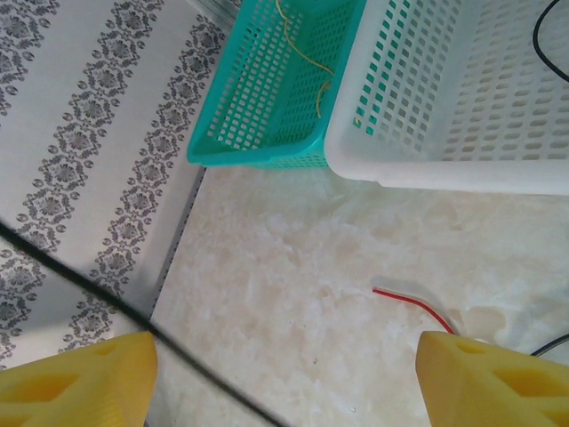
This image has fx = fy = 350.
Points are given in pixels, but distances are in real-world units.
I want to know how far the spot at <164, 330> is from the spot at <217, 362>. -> ~17.0 cm
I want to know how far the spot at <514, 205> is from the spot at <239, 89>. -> ~38.6 cm
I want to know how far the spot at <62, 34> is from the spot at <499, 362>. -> ~71.5 cm
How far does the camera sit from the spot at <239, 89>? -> ~50.7 cm
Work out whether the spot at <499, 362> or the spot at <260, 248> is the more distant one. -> the spot at <260, 248>
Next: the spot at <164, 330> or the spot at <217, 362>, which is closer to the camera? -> the spot at <217, 362>
